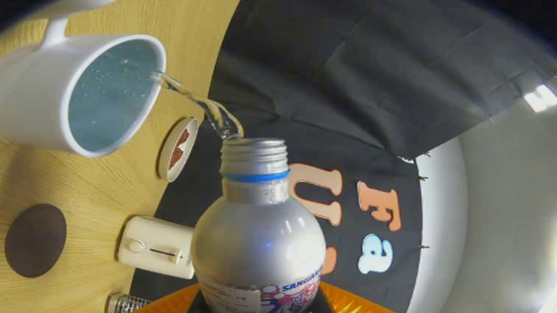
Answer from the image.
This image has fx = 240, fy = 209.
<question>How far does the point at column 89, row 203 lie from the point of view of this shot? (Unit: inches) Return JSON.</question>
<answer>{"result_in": 9.4}</answer>
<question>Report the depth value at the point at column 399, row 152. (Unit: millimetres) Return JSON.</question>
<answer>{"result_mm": 1155}</answer>
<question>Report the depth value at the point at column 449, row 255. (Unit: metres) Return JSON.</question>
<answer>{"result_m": 1.360}</answer>
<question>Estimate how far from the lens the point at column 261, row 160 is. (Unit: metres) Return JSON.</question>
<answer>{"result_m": 0.092}</answer>
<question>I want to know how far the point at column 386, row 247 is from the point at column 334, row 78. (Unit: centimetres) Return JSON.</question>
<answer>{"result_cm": 83.1}</answer>
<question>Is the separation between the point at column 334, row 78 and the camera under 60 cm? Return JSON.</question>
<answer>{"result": false}</answer>
